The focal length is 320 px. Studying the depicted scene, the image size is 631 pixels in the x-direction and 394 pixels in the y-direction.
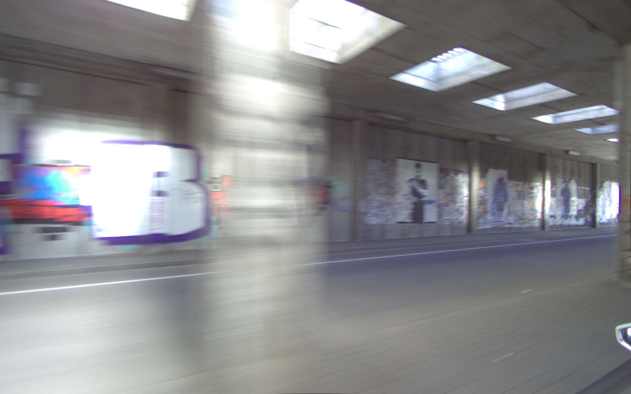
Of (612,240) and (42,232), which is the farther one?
(42,232)

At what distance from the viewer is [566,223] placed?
21771mm

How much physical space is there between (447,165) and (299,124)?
14995 mm

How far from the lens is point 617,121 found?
586cm

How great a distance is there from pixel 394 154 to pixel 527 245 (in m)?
5.95

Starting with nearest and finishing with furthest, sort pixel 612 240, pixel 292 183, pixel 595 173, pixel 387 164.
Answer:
pixel 292 183 < pixel 612 240 < pixel 387 164 < pixel 595 173

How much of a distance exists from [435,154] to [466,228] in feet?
13.2

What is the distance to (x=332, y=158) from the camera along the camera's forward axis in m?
12.1

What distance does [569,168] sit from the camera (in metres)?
22.0

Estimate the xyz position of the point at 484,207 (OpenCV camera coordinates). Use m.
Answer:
(8.75, 0.42, 16.98)

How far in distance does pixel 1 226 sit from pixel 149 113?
164 inches

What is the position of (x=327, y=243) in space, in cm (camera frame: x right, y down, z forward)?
(33, 145, 1109)

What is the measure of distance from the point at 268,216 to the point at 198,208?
8552mm

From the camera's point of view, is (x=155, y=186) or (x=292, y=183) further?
(x=155, y=186)

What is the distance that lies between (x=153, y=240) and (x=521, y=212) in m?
19.1

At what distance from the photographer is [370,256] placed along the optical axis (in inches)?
358

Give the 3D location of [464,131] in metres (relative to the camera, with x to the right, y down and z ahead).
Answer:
(7.15, -3.18, 15.77)

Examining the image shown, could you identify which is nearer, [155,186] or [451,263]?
[451,263]

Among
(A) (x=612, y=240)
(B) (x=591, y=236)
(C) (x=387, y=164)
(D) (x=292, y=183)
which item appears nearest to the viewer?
(D) (x=292, y=183)

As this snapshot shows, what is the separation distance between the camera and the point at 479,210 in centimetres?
1680

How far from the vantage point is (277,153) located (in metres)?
1.88

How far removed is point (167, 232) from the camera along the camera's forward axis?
9268mm

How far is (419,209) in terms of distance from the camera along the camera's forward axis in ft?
48.0
